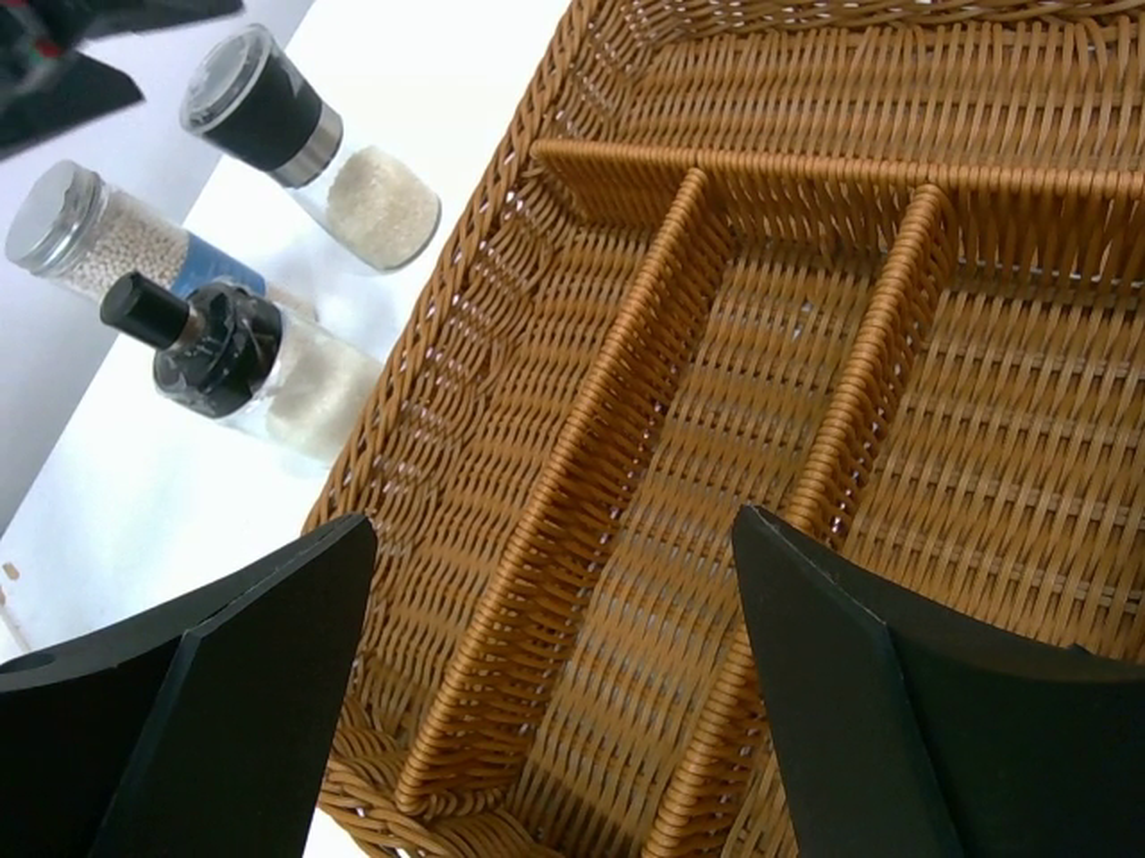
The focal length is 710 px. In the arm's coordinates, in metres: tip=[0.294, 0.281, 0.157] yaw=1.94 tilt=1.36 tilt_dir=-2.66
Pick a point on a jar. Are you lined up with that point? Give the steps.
Jar: at (247, 102)
Spot straight below the gripper: (737, 627)
Gap right in the image ≈ -0.163 m
Gap up in the image ≈ 0.233 m
Image right, in the arm's axes = (cos(yaw), sin(yaw)) = (cos(1.94), sin(1.94)) = (-0.361, 0.933)
Image up, in the arm's axes = (-sin(yaw), cos(yaw)) = (-0.933, -0.361)
Move = gap right × image right + gap up × image up = -0.163 × (-0.361, 0.933) + 0.233 × (-0.933, -0.361) = (-0.159, -0.236) m
New position = tip + move = (0.294, 0.281) + (-0.159, -0.236) = (0.135, 0.045) m
Distance to move = √((-0.159)² + (-0.236)²) = 0.285 m
Lined up (within 0.02 m)? 0.285 ≥ 0.02, so no
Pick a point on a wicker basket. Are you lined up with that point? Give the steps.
Wicker basket: at (797, 258)
Spot straight below the gripper: (737, 627)
Gap right in the image ≈ 0.045 m
Gap up in the image ≈ 0.141 m
Image right, in the arm's axes = (cos(yaw), sin(yaw)) = (cos(1.94), sin(1.94)) = (-0.361, 0.933)
Image up, in the arm's axes = (-sin(yaw), cos(yaw)) = (-0.933, -0.361)
Move = gap right × image right + gap up × image up = 0.045 × (-0.361, 0.933) + 0.141 × (-0.933, -0.361) = (-0.148, -0.009) m
New position = tip + move = (0.294, 0.281) + (-0.148, -0.009) = (0.146, 0.272) m
Distance to move = √((-0.148)² + (-0.009)²) = 0.148 m
Lined up (within 0.02 m)? 0.148 ≥ 0.02, so no
